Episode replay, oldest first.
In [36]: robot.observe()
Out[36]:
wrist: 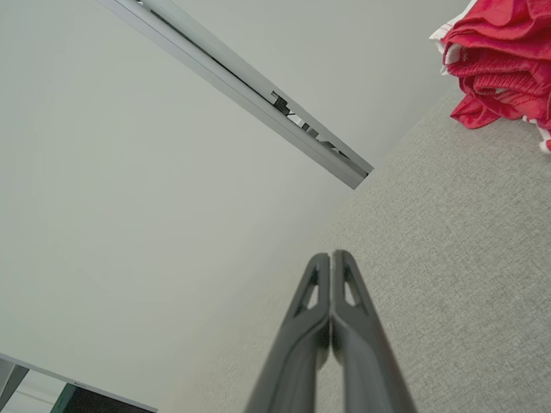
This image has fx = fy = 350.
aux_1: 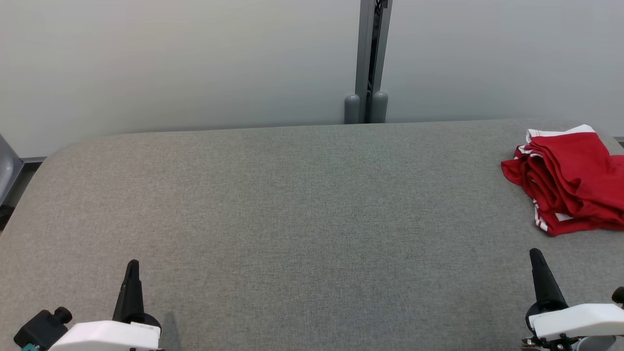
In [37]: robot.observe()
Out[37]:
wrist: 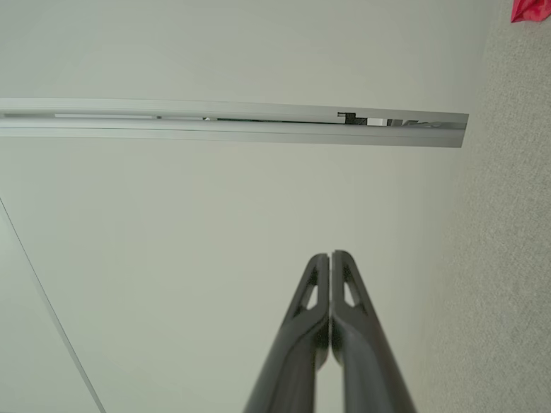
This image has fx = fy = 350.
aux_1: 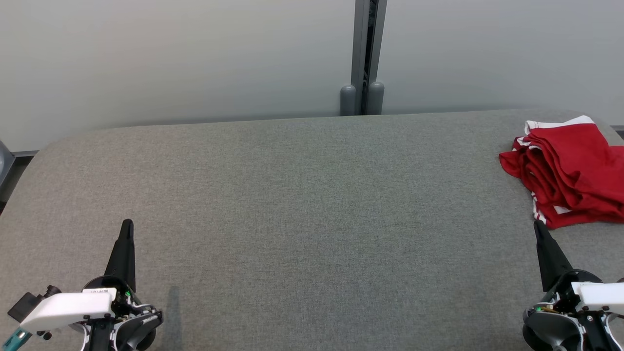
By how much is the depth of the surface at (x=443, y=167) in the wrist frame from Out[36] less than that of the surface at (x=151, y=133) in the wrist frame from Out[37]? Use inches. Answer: 18
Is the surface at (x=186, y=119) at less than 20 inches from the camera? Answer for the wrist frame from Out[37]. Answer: No
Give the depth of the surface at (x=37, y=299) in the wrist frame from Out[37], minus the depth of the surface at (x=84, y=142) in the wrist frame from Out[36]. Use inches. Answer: 9
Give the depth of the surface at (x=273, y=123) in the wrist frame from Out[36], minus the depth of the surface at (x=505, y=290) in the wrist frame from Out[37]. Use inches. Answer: 19
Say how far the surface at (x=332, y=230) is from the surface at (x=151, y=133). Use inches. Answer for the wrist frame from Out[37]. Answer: 17
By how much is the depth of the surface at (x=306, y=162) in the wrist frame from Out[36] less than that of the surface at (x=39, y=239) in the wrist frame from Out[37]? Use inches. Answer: 7
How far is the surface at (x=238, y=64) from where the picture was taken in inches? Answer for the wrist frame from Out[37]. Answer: 27
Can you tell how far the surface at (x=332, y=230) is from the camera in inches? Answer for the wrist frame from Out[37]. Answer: 30
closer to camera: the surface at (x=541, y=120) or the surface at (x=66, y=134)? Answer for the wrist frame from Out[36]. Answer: surface at (x=541, y=120)
